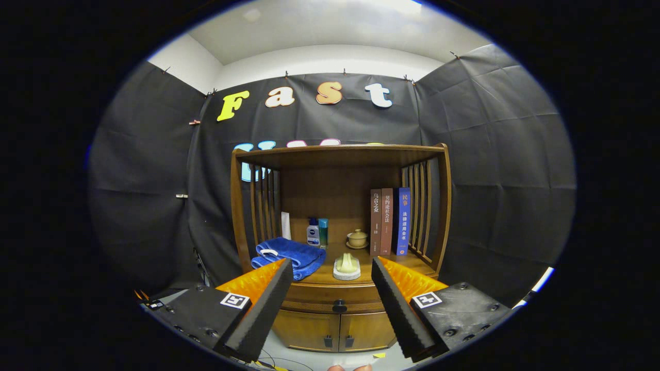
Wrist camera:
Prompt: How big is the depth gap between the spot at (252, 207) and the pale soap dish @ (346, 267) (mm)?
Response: About 71 mm.

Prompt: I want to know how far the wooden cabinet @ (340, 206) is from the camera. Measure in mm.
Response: About 722 mm.

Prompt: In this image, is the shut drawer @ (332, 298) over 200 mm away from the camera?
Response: Yes.

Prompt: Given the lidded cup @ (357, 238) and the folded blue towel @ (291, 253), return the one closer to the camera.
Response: The folded blue towel.

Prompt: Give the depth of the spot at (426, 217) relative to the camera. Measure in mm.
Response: About 463 mm.

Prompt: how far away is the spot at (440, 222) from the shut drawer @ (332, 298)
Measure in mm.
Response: About 370 mm.

